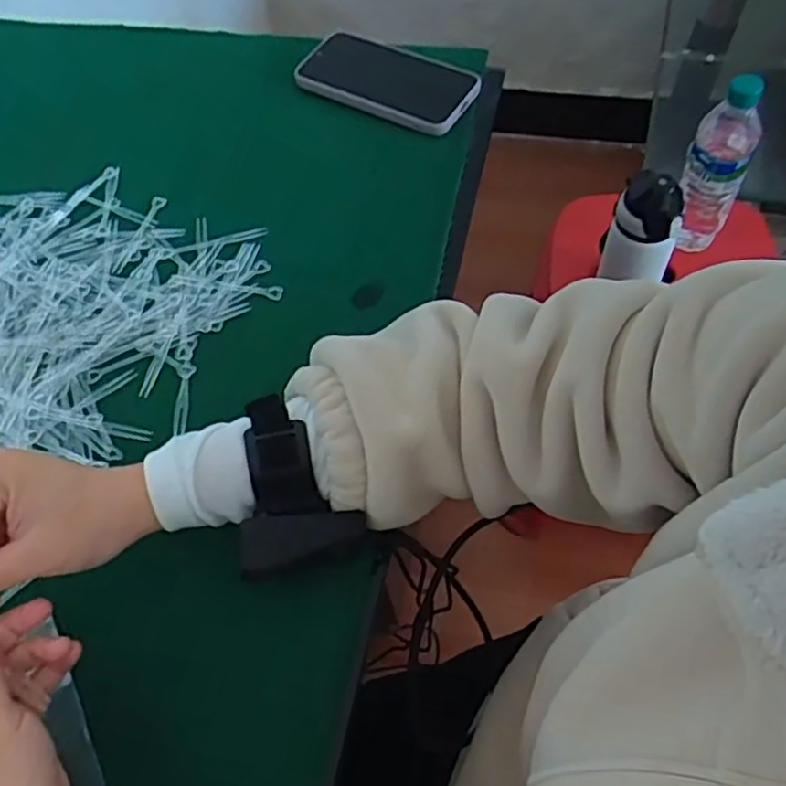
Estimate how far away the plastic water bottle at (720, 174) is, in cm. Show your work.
Opposite edges: (753, 74), (682, 251)
Actual size parallel to the image plane ~ 22.2 cm
Size in pixels = sqrt((753 - 682)**2 + (251 - 74)**2) = 191 px
Focal length ~ 710 px
Distance from the camera = focal length * actual size / size in pixels = 710 * 22.2 / 191 = 82.5 cm
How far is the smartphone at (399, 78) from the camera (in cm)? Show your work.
Opposite edges: (305, 56), (467, 109)
Actual size parallel to the image plane ~ 15.3 cm
Size in pixels = sqrt((467 - 305)**2 + (109 - 56)**2) = 170 px
Distance from the camera = focal length * actual size / size in pixels = 710 * 15.3 / 170 = 63.9 cm
